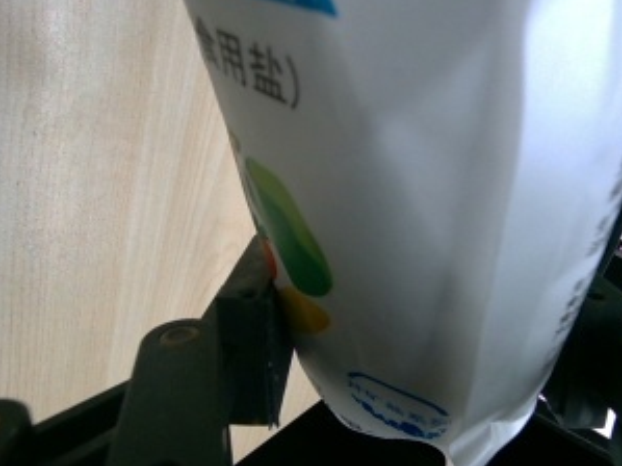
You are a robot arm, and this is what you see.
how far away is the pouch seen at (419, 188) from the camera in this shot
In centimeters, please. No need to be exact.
5 cm
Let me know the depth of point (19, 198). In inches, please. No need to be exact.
7 in
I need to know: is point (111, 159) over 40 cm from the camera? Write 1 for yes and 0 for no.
0
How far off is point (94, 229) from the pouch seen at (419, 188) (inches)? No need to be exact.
7 in
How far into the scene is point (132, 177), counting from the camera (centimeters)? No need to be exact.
20 cm
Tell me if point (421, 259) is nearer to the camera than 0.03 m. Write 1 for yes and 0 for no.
0
